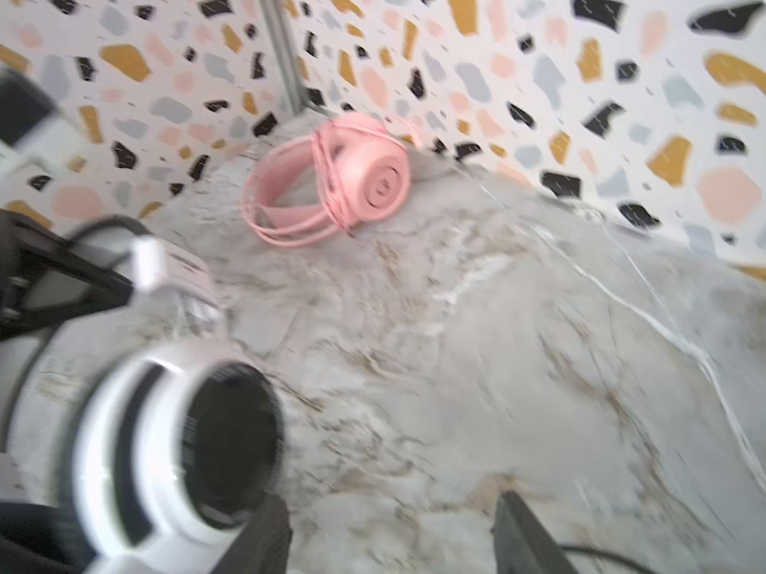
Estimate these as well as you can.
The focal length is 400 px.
### Should the end effector go left or right so it's aligned with the pink headphones seen at (359, 159)?
Left

### how far ahead of the gripper tips is the pink headphones seen at (359, 159) along its axis
Round it.
0.42 m

